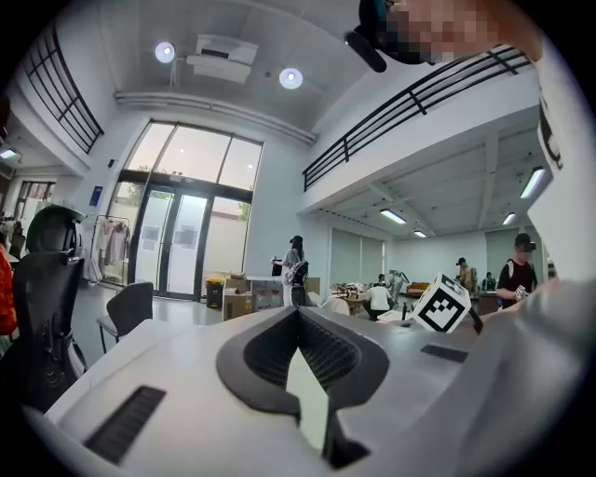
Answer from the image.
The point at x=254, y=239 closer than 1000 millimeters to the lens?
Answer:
No
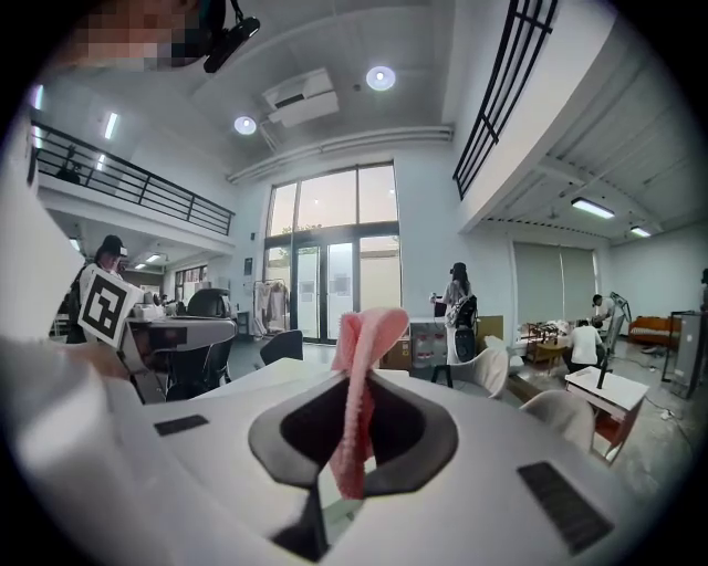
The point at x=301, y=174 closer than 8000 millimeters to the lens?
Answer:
Yes
